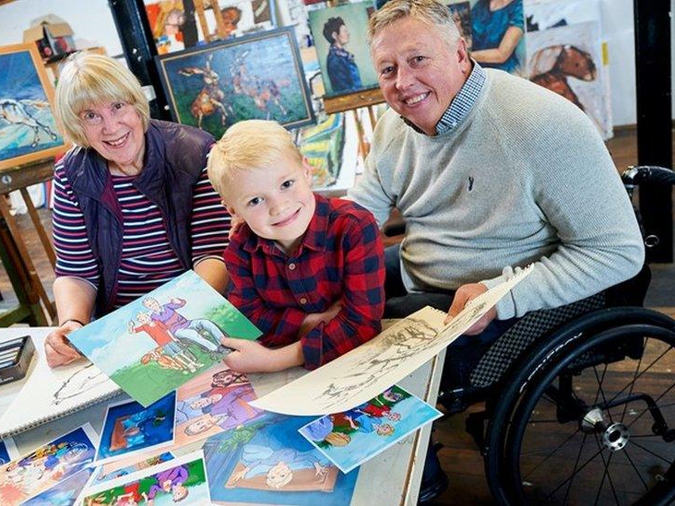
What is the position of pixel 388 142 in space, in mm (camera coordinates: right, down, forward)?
(132, -289, 1476)

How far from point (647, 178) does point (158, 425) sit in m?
1.17

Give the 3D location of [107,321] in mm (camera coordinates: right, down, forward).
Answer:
(-422, 125, 1007)

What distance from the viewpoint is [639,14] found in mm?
2193

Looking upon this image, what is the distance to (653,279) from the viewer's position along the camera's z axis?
8.33 feet

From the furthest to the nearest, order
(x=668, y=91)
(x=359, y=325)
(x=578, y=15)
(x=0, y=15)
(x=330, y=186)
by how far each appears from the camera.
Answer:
(x=578, y=15) > (x=0, y=15) > (x=330, y=186) > (x=668, y=91) > (x=359, y=325)

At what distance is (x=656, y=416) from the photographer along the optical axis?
1.50 m

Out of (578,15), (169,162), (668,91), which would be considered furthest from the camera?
(578,15)

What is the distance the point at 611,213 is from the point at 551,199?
0.38 feet

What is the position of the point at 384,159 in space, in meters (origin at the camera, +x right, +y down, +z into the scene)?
(0.12, -0.24, 1.48)

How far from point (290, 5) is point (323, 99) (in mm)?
593

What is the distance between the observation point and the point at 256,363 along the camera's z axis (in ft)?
3.13

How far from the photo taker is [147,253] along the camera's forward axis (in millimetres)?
1526

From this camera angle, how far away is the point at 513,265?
130 cm

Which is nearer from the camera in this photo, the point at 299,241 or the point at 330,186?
the point at 299,241

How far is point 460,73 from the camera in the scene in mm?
1241

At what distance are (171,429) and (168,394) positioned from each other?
0.34 ft

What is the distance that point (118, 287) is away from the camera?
156cm

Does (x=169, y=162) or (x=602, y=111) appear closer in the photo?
(x=169, y=162)

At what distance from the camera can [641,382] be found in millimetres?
1945

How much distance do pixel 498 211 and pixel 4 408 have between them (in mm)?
1065

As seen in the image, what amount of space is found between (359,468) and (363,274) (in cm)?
38

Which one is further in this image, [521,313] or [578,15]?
[578,15]
